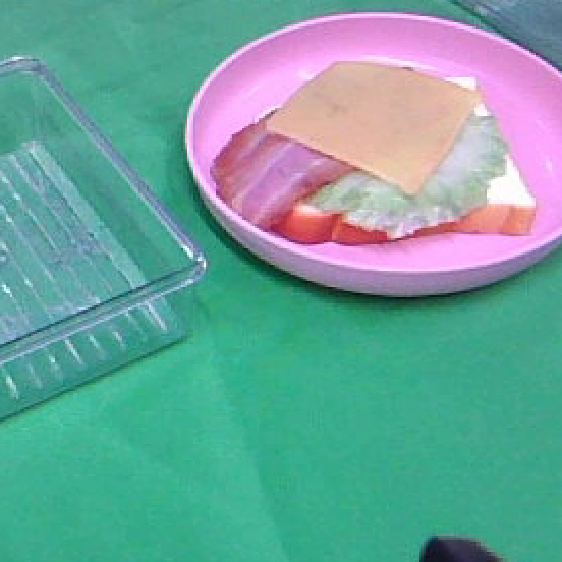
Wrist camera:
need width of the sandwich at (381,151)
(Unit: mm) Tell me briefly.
About 145 millimeters across.
